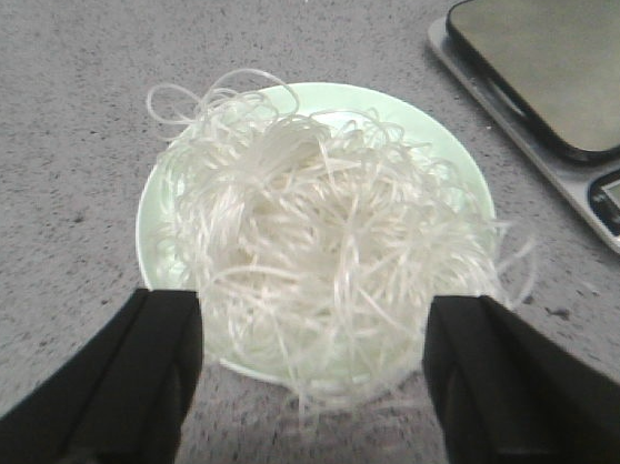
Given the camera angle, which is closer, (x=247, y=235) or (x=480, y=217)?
(x=247, y=235)

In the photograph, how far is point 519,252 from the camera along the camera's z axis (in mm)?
288

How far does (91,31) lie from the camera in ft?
1.292

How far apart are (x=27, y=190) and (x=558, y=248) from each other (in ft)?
0.969

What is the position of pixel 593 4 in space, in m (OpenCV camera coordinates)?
(0.185, -0.148, 0.348)

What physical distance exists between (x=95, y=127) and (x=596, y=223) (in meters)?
0.292

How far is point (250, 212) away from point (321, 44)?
206mm

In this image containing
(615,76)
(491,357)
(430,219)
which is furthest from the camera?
(615,76)

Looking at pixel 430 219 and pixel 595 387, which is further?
pixel 430 219

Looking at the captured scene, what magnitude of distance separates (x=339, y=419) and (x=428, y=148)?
155 mm

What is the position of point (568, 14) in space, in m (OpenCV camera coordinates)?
(0.166, -0.139, 0.343)

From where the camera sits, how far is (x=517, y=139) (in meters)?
0.308

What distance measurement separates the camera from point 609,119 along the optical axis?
0.292m

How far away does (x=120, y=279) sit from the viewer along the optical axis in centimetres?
28.3

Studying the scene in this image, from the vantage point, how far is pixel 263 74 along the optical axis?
1.196 ft

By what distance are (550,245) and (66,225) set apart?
26.1 centimetres

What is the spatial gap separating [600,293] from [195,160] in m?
0.221

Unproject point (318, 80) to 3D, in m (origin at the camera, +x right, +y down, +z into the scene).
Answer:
(0.006, -0.102, 0.363)

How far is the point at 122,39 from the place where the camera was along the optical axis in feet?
1.276

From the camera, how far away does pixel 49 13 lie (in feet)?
1.330

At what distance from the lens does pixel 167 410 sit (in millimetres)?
87

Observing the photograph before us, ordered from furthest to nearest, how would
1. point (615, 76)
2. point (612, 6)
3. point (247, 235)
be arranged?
point (612, 6) > point (615, 76) > point (247, 235)

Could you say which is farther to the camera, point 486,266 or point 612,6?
point 612,6
